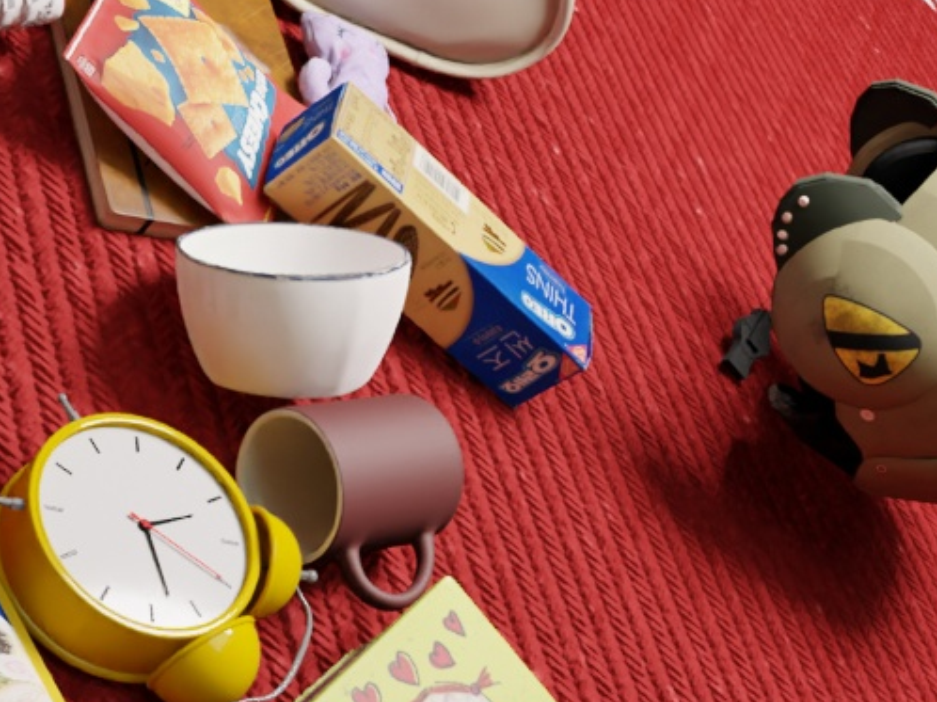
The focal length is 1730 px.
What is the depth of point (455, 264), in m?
0.922
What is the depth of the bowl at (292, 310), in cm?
84.1
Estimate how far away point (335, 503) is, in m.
0.776
